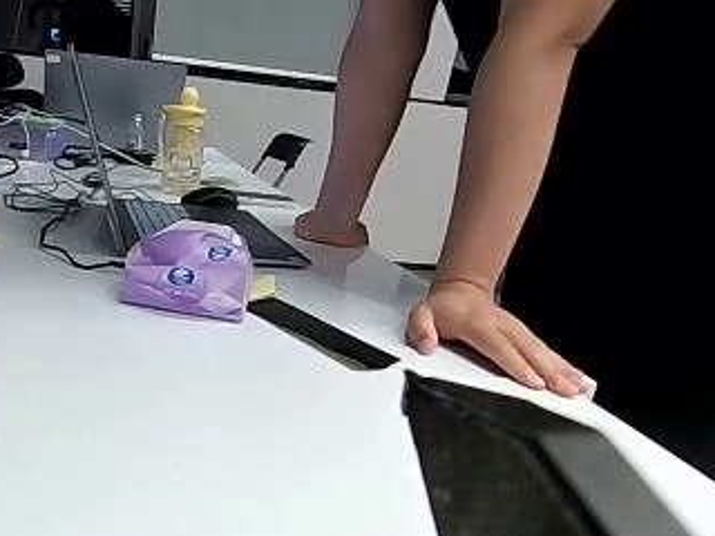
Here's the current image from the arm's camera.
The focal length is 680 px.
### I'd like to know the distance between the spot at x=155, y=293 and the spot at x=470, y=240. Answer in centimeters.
I'd say 30.4 cm.

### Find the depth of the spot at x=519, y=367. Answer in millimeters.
The depth is 591 mm.

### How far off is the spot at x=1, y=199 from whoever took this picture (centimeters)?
Its depth is about 94.0 cm.

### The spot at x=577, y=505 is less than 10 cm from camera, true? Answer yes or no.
yes

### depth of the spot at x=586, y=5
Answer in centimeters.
Estimated at 70.5 cm.

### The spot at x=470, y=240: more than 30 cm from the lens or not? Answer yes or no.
yes

